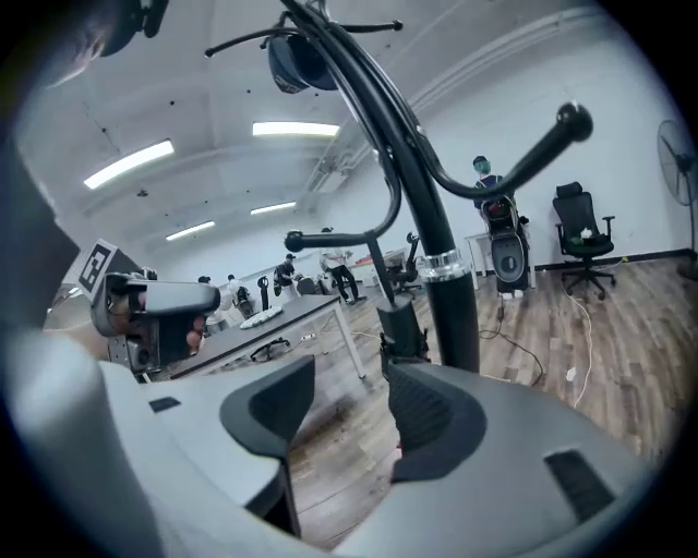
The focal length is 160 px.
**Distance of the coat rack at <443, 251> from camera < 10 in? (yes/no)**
Yes.

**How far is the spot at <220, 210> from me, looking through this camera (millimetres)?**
About 3604 mm.

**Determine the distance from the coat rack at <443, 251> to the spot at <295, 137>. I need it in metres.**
About 3.813 m.

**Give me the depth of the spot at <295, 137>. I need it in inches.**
About 101.6 in.

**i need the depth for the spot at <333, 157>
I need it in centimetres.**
About 320.1 cm.

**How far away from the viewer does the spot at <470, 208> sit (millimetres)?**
About 2072 mm.

